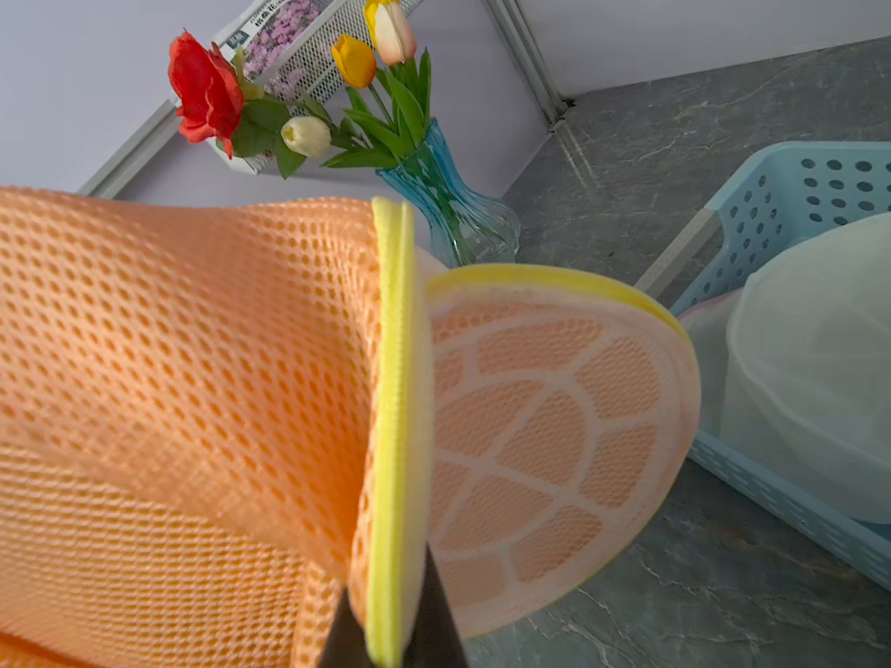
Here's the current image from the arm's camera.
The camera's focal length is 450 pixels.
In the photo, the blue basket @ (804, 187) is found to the right of the gripper.
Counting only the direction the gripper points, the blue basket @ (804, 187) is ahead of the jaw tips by 27 centimeters.
